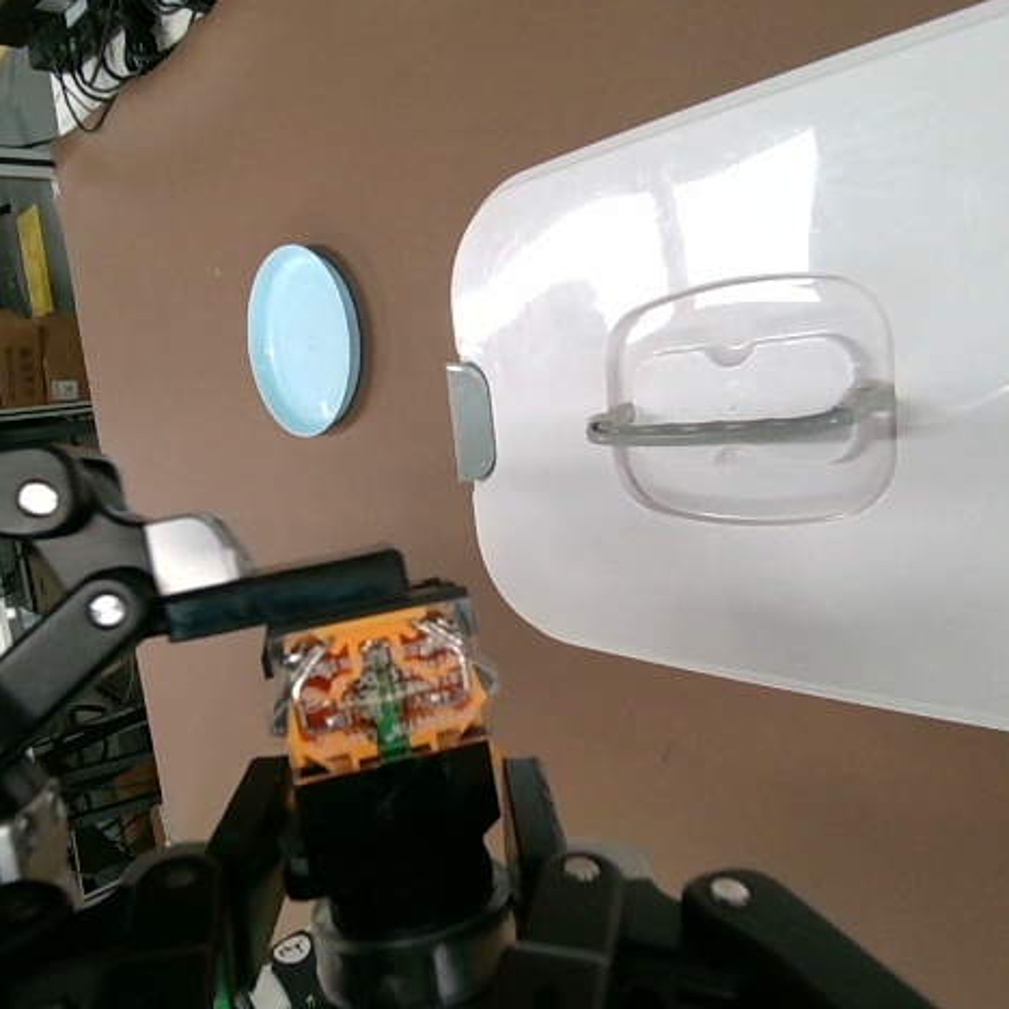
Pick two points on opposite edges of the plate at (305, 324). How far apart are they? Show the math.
True size ~ 18.4 cm
Edges: (303, 249), (303, 436)
Size in pixels = 436 - 249 = 187 px
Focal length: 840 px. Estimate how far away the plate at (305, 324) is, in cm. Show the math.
Distance from the camera = focal length * true size / size in pixels = 840 * 18.4 / 187 = 82.7 cm
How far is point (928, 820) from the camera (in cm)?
46.1
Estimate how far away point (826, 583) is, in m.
0.323
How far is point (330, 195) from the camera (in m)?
0.772
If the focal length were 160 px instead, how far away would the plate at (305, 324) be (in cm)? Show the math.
Distance from the camera = focal length * true size / size in pixels = 160 * 18.4 / 187 = 15.7 cm
